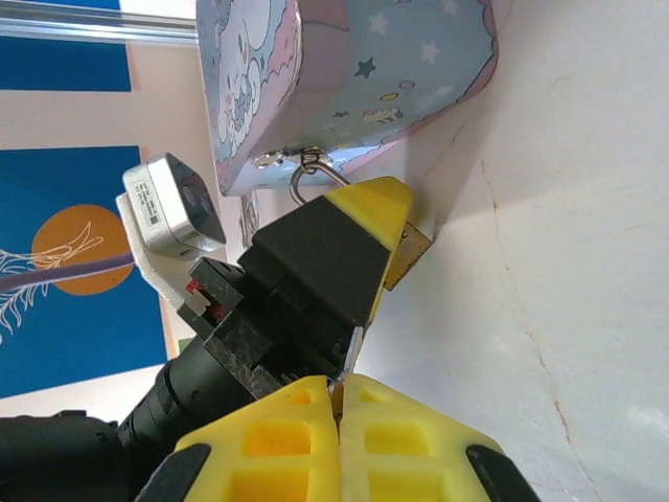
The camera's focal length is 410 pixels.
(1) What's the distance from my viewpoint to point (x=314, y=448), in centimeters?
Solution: The depth is 6.4 cm.
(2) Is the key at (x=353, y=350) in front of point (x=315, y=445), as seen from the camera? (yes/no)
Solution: No.
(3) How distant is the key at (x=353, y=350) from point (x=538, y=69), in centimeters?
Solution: About 11.6 cm, straight-line.
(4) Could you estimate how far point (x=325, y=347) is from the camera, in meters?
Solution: Roughly 0.164 m.
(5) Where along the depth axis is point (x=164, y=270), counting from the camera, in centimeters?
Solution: Roughly 17.8 cm.
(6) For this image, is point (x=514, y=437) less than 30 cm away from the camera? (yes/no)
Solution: Yes.
